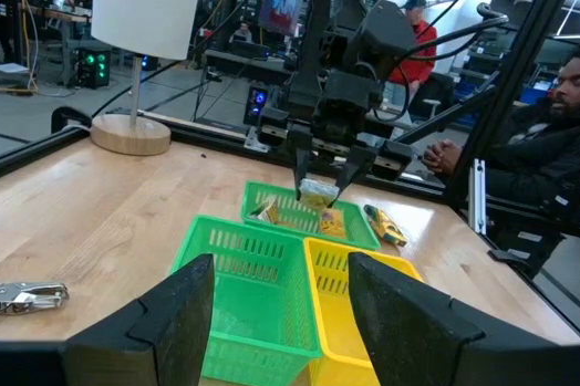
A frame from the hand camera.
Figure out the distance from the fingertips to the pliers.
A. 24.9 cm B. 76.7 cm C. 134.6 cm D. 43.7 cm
A
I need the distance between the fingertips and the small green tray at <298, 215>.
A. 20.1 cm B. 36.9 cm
B
